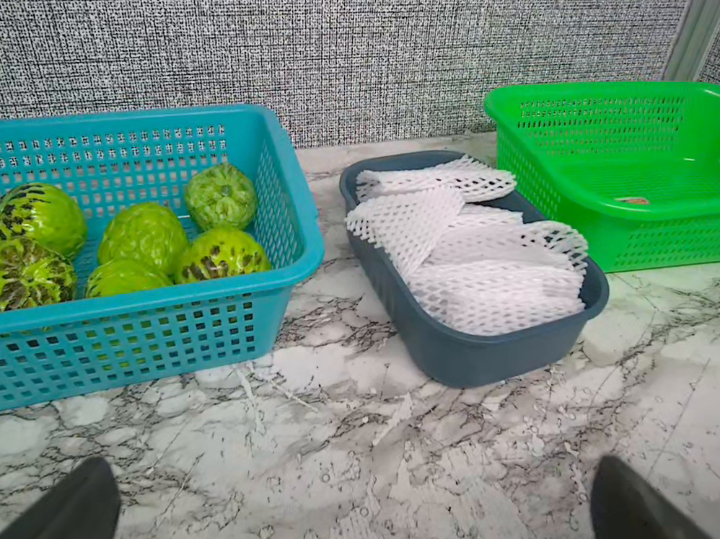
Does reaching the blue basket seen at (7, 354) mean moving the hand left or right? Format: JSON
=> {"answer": "left"}
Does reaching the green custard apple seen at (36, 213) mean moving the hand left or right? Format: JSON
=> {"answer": "left"}
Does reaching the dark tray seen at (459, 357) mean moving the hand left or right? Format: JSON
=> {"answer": "right"}
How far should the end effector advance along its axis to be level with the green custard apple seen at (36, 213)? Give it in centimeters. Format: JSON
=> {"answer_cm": 28.7}
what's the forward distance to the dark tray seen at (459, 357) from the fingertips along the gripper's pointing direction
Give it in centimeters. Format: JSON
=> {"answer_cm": 18.9}
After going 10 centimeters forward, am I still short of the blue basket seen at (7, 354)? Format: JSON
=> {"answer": true}
